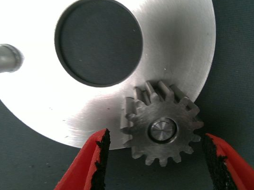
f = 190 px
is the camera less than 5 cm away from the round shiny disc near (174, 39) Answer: no
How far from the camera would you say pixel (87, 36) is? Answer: Roughly 10.9 cm.
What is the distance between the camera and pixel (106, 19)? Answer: The depth is 10.7 cm.
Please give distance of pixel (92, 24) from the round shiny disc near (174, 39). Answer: Looks like 4.8 cm.
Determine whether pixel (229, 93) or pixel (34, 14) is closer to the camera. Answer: Pixel (34, 14) is closer to the camera.
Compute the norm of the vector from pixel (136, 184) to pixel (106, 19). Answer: Straight line: 12.1 cm.
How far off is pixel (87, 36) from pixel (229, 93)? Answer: Approximately 10.0 cm.
